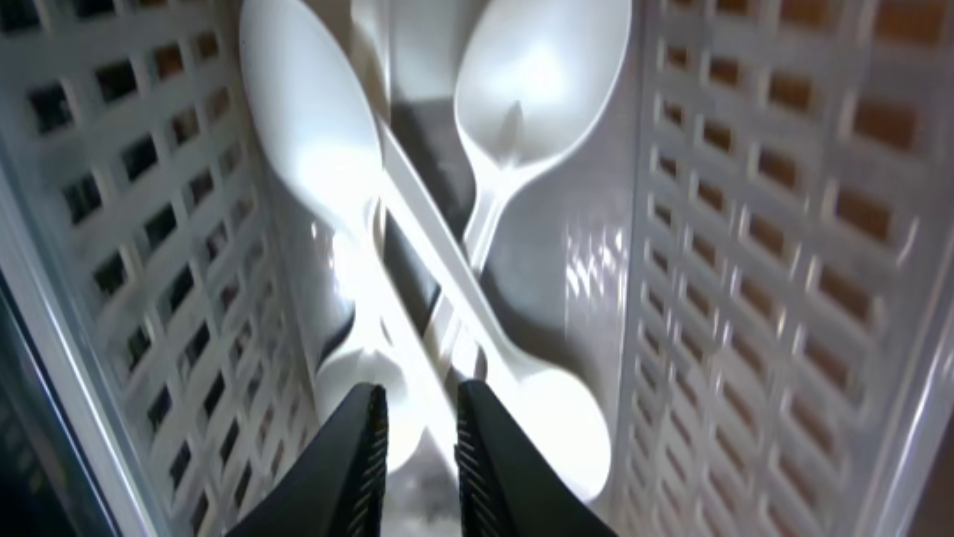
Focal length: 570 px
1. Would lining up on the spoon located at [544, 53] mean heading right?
Yep
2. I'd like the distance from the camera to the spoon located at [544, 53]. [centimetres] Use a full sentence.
The camera is separated from the spoon located at [544, 53] by 14.1 centimetres.
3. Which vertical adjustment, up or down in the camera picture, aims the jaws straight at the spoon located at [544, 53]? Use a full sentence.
To line up on the spoon located at [544, 53], the camera view shows the gripper should go up.
